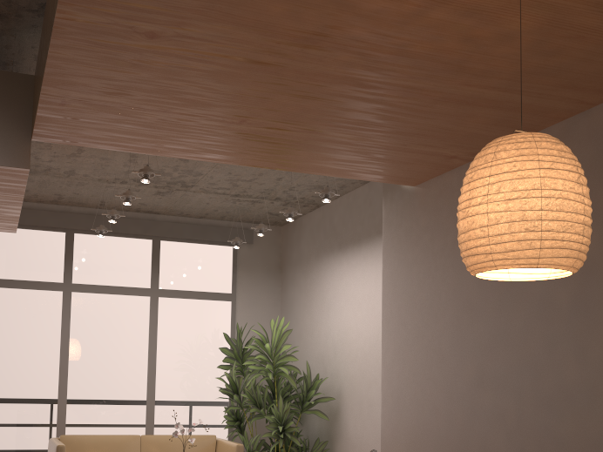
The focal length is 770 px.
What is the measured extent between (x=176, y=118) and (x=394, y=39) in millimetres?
1397

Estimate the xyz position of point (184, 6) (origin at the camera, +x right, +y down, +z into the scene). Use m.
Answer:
(-0.44, -0.82, 2.97)

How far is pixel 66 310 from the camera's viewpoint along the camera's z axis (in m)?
8.65

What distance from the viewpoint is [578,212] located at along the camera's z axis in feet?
7.82

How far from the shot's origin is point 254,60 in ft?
11.3

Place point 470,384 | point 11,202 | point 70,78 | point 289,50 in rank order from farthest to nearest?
point 11,202 > point 470,384 > point 70,78 > point 289,50

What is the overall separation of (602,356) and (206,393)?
614 cm

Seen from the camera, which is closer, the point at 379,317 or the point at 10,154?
the point at 10,154

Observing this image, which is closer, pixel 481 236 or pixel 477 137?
pixel 481 236

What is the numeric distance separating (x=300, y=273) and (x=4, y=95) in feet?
16.9

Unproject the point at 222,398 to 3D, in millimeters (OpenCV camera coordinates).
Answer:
(-879, 1922, 8410)

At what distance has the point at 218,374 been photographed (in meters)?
9.21

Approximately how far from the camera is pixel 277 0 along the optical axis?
293 cm

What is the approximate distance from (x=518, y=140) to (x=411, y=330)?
9.93 feet

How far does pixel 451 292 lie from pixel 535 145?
2591 millimetres

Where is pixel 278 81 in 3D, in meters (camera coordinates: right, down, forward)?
(-0.11, -0.67, 3.67)

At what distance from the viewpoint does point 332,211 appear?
8508 mm

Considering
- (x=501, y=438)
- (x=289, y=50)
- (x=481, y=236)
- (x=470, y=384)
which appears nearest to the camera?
(x=481, y=236)

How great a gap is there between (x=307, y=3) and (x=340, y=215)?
5416 mm

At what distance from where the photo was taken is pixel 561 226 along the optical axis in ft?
7.72

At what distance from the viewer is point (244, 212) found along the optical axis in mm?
9162

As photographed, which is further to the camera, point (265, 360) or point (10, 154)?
point (265, 360)

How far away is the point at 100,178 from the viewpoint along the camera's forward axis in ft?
25.3
